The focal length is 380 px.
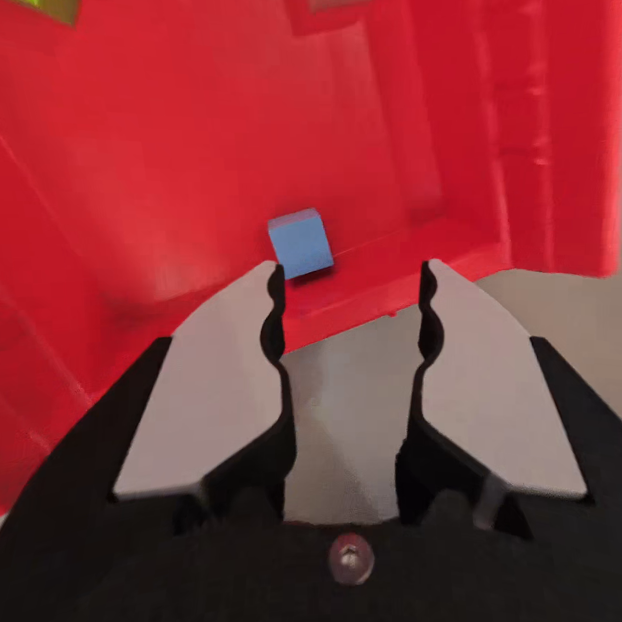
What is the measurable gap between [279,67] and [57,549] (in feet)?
0.599

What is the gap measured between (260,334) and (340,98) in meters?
0.139

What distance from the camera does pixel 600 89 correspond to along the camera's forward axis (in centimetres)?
9.7

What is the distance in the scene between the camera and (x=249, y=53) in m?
0.167

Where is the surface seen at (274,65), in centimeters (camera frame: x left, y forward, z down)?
(1.5, 17.0, -11.1)

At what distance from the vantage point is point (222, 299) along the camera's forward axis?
10.9 cm

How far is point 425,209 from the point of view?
0.673 ft

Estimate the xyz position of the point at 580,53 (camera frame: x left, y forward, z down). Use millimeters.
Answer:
(-78, 98, -74)

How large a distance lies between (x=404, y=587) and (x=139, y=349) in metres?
0.167

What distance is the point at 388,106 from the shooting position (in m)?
0.181

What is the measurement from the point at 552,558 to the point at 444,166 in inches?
7.15

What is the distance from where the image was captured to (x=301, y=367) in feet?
0.798

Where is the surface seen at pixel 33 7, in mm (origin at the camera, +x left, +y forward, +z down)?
(96, 143, -108)

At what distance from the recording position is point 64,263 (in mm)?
185

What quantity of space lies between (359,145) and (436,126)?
39 mm

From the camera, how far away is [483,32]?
5.05 inches

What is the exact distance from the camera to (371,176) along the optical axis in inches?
7.67

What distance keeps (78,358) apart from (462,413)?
0.161 meters
